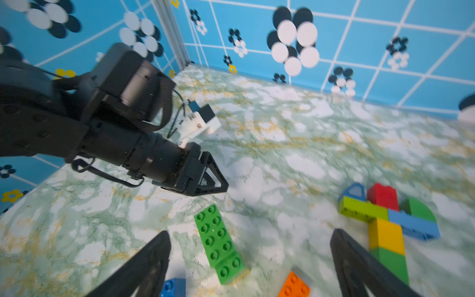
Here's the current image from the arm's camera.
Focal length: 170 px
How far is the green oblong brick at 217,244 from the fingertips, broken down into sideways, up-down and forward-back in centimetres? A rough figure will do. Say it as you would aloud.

four centimetres to the left, nine centimetres down, six centimetres forward

